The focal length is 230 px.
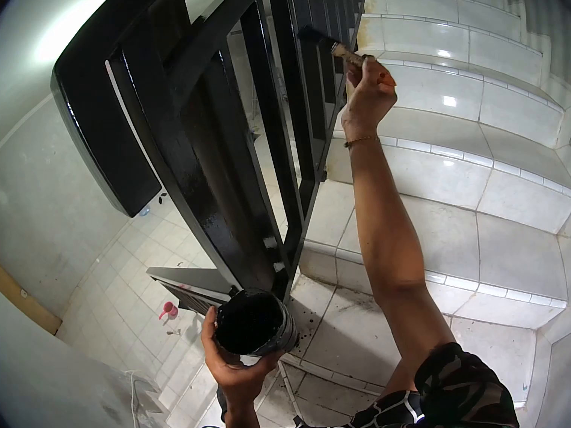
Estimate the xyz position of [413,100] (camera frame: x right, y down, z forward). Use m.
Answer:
(0.475, -0.434, 0.699)

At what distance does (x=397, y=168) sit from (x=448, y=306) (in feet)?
1.483

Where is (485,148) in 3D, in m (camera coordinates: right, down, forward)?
(0.586, -0.202, 0.471)

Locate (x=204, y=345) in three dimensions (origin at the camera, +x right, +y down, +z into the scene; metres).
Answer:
(-0.104, 0.164, 0.245)

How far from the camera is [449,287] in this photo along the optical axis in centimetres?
45.6

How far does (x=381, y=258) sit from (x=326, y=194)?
1.666 feet

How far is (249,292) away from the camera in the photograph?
0.278 m

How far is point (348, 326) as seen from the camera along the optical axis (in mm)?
609

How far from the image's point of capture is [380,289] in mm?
278

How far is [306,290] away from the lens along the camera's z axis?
0.729 meters

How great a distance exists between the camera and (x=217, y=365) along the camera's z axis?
0.232 m

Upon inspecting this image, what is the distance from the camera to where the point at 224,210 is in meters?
0.405

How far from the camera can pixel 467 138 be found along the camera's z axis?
0.523 meters

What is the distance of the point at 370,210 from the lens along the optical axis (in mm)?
285

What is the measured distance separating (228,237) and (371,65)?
370mm
